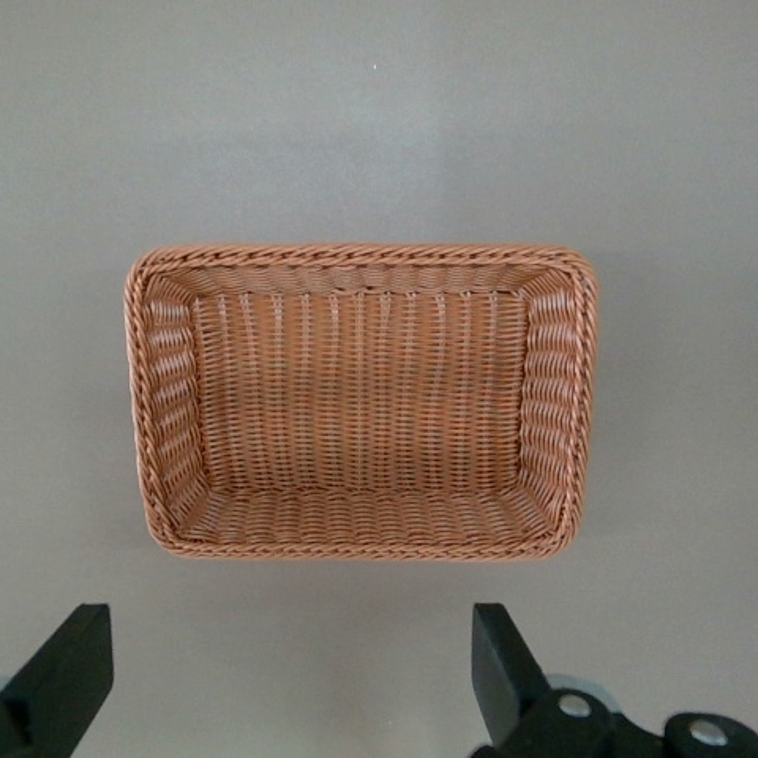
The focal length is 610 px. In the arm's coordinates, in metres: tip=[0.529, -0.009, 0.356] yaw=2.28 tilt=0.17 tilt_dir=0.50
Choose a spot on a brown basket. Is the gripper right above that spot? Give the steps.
Brown basket: at (346, 401)
Going straight down, the gripper lands at: (333, 354)
Offset right in the image ≈ 0.010 m
Offset up in the image ≈ -0.040 m
Image right, in the arm's axes = (cos(yaw), sin(yaw)) = (cos(2.28), sin(2.28)) = (-0.651, 0.759)
Image up, in the arm's axes = (-sin(yaw), cos(yaw)) = (-0.759, -0.651)
Move = offset right · image right + offset up · image up = 0.010 · (-0.651, 0.759) + (-0.040) · (-0.759, -0.651) = (0.024, 0.034) m
Target = tip + move = (0.529, -0.009) + (0.024, 0.034) = (0.553, 0.025) m
Distance to move = √(0.024² + 0.034²) = 0.042 m
Lined up (within 0.02 m)? 0.042 ≥ 0.02, so no
